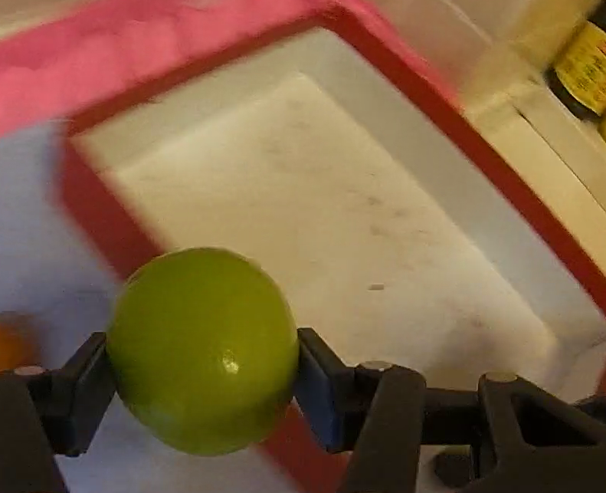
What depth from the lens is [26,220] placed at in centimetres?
27.2

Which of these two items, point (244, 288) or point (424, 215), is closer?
point (244, 288)

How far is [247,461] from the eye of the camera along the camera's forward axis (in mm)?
264

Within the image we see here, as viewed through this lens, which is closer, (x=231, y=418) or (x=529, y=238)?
(x=231, y=418)

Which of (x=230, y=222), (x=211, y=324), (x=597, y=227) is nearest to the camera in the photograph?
(x=211, y=324)

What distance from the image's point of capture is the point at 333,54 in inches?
15.34

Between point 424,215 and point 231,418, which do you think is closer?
point 231,418

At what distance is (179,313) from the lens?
122mm

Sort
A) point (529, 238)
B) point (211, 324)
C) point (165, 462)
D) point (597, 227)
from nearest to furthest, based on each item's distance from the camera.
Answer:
point (211, 324), point (165, 462), point (529, 238), point (597, 227)

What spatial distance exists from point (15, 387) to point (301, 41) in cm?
33.1

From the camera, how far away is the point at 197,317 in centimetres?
12.1

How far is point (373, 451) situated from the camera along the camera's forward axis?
0.253 feet

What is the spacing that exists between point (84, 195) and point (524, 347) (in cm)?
30.5

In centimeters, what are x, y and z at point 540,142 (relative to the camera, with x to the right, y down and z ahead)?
(27.2, -11.1, 59.3)

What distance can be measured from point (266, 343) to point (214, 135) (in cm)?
24.8

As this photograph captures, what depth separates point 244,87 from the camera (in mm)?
356

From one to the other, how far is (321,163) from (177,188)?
0.341 ft

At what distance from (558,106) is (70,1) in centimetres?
51.3

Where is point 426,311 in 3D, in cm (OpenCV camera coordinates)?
(8.0, 4.2, 35.7)

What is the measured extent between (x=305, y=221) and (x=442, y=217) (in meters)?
0.113

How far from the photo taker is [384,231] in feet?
1.225

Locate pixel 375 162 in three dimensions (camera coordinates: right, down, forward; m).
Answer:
(0.053, -0.058, 0.398)

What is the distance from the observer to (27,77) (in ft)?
0.975
